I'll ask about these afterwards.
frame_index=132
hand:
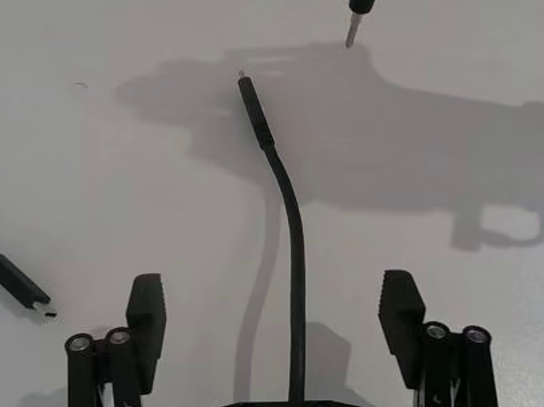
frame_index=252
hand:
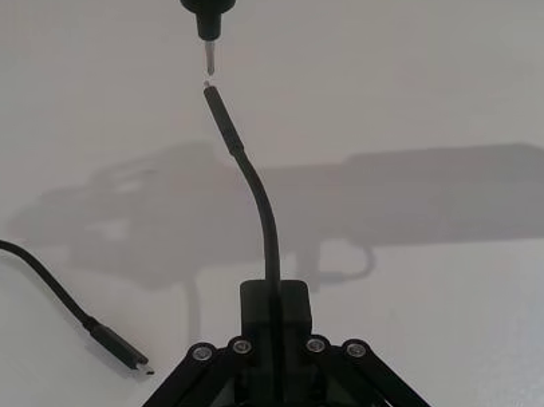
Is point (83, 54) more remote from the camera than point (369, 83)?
yes
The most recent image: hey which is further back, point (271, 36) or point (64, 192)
point (271, 36)
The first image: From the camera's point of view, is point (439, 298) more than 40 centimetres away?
no
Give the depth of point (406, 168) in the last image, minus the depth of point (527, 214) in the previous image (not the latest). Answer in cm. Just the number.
8.0
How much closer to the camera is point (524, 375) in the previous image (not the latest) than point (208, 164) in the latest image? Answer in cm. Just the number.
14.8
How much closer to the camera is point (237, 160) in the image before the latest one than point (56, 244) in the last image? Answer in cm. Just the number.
6.1
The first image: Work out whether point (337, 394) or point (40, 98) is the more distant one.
point (40, 98)
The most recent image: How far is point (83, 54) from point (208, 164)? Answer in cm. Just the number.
19.5
